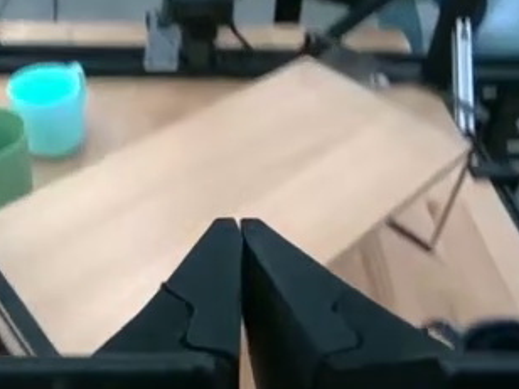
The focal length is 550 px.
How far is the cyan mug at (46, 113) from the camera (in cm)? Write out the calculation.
Physical span ≈ 11.5 cm
Edge pixels: (46, 63), (46, 155)
Span in the image = 155 - 63 = 92 px
Distance from the camera = focal length · physical span / span in the image = 550 · 11.5 / 92 = 68.8 cm
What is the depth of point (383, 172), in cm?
46.0
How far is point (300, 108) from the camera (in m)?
0.532
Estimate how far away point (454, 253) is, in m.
0.581
